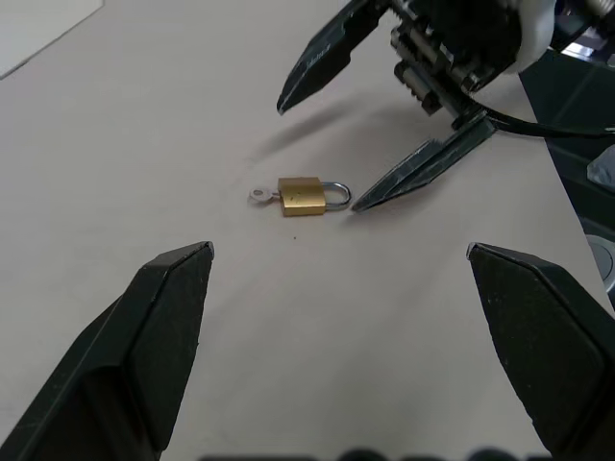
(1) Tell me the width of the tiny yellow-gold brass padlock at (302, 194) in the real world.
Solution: 1.1 inches
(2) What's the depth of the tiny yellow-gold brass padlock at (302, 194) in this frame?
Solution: 8.9 inches
